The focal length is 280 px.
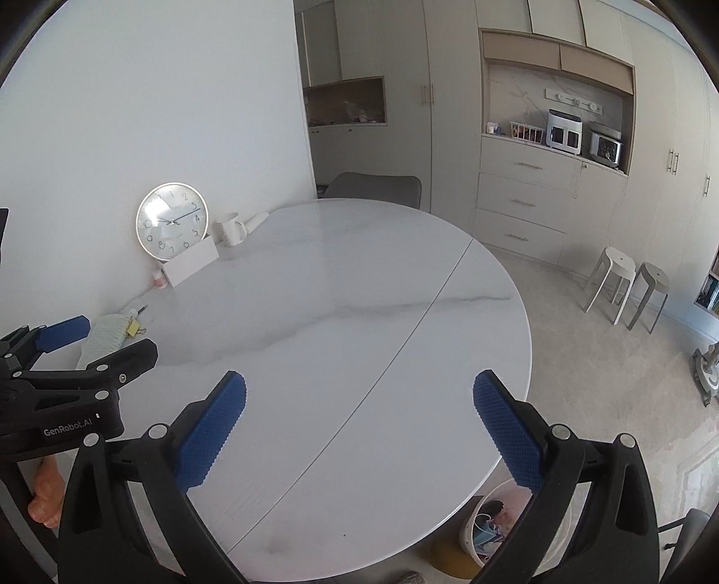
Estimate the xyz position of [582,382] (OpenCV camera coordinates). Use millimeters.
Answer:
(1207, 470, 1077)

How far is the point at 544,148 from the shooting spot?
1.40 meters

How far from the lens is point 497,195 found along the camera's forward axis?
1.84 m

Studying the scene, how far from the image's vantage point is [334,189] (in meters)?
1.19

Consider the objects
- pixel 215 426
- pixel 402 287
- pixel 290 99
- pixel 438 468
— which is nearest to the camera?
pixel 215 426

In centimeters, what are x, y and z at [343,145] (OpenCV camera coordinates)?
(-13.5, -140.5, 232.6)

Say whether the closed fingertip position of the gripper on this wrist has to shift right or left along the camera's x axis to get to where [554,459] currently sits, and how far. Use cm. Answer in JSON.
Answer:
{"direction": "right", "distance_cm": 5.5}

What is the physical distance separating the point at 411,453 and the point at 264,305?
449 millimetres

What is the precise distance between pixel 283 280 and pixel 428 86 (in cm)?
191.4

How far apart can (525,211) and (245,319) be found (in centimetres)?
204.9

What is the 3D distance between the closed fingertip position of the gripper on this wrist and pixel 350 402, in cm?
31.6

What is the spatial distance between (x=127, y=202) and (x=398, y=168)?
2.07 m

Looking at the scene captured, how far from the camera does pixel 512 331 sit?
1.623ft

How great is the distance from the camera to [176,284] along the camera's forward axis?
72.8 centimetres

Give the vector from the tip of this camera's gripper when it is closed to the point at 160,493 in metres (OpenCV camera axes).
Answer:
(-0.049, 0.011, -0.088)

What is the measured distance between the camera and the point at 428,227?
86.1cm

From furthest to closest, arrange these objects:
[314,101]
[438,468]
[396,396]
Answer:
[314,101] > [396,396] > [438,468]

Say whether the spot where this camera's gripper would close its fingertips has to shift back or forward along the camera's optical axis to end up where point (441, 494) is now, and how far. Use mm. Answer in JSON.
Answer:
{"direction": "forward", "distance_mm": 156}

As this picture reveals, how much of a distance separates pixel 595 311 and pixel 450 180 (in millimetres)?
1513

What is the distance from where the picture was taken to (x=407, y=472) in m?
0.32

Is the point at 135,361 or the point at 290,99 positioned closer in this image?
the point at 135,361

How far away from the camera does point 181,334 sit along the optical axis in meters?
0.56

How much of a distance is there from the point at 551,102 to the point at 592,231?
1037mm

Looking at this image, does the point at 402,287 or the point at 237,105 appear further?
the point at 237,105

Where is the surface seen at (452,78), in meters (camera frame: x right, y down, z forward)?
(0.676, -1.564, 1.462)

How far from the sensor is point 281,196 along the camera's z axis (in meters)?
1.12

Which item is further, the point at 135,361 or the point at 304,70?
the point at 304,70
